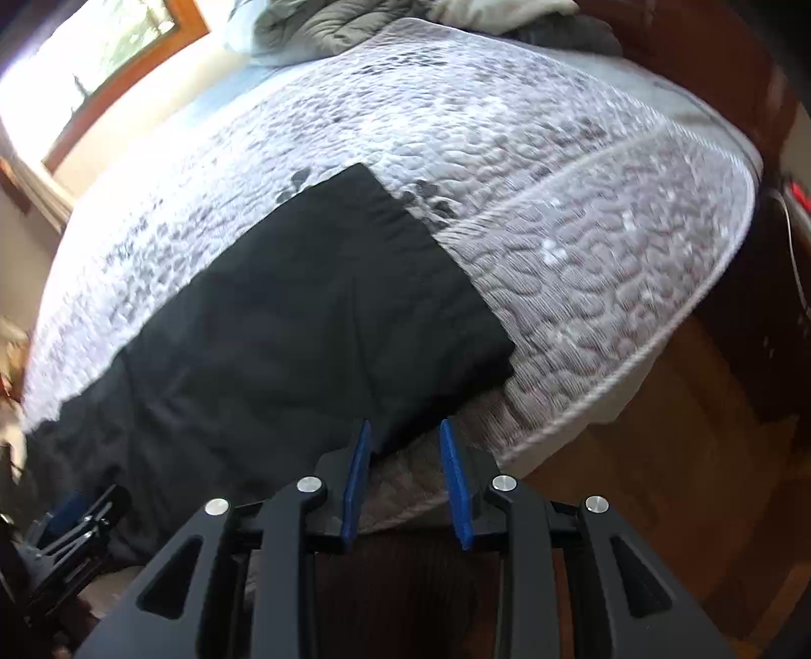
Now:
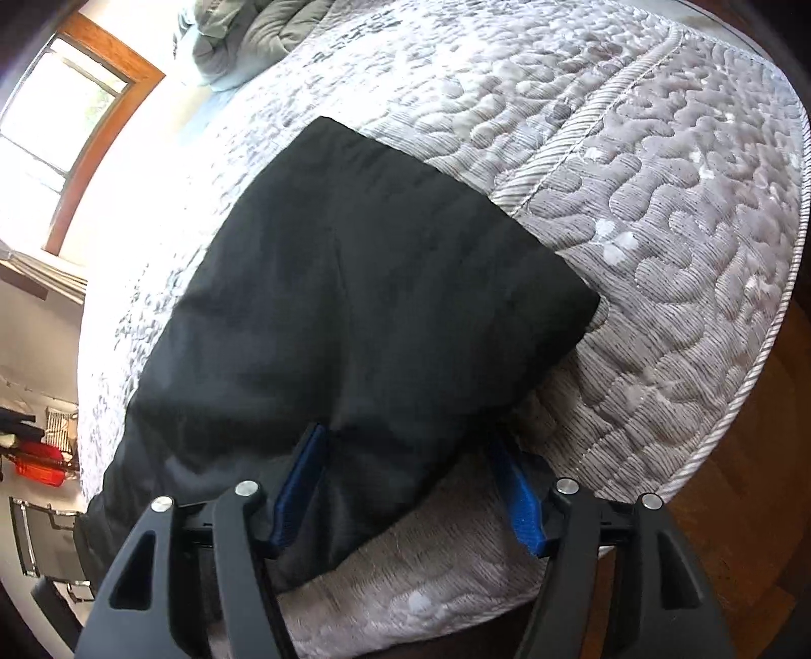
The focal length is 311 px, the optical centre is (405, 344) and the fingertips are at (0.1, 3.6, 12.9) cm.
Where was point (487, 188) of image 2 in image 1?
[479, 207]
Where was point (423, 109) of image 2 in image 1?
[451, 145]
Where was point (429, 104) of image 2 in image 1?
[455, 143]
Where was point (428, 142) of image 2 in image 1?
[448, 169]
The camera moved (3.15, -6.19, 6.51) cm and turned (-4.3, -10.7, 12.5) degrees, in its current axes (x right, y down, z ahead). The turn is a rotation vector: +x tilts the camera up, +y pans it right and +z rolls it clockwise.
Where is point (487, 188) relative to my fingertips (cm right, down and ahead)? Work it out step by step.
In image 1: (479, 207)
Lens distortion: too large to triangulate
Estimated depth ≈ 14.5 cm
Right of the camera ≈ 4.3 cm
Down from the camera ≈ -8.2 cm
From the fingertips = (right, down, depth) - fingertips = (4.3, -8.2, 14.5) - (0.1, 3.6, 12.9) = (4.2, -11.8, 1.6) cm
Between the fingers? no
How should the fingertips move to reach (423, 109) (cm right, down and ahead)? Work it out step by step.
In image 1: (451, 145)
Lens distortion: too large to triangulate
Estimated depth ≈ 16.5 cm
Right of the camera ≈ 1.2 cm
Down from the camera ≈ -15.8 cm
From the fingertips = (right, down, depth) - fingertips = (1.2, -15.8, 16.5) - (0.1, 3.6, 12.9) = (1.1, -19.4, 3.6) cm
Between the fingers? no
